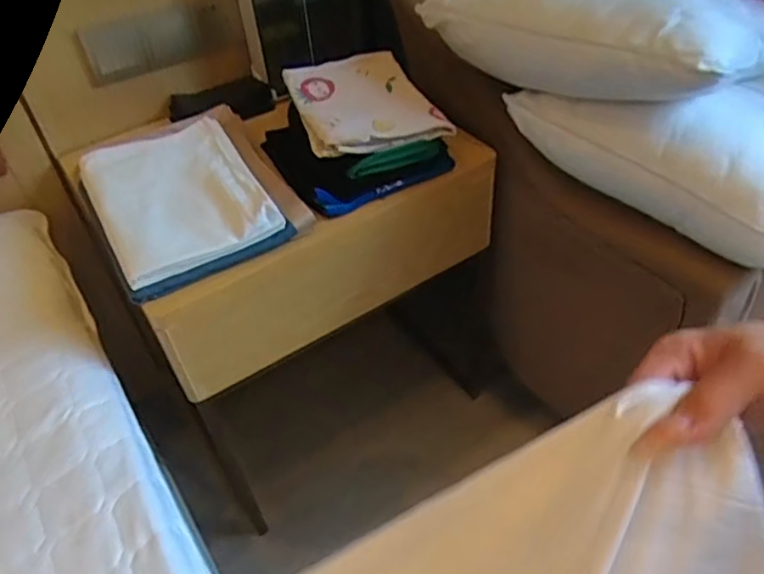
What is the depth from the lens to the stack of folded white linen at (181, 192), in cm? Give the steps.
Edge pixels: (103, 231), (249, 169)
Physical span parallel to the image plane ≈ 21.8 cm
Apparent span = √((249 − 103)² + (231 − 169)²) = 159 px
Focal length ≈ 640 px
Depth = focal length × physical span ÷ apparent span = 640 × 21.8 ÷ 159 = 87.7 cm
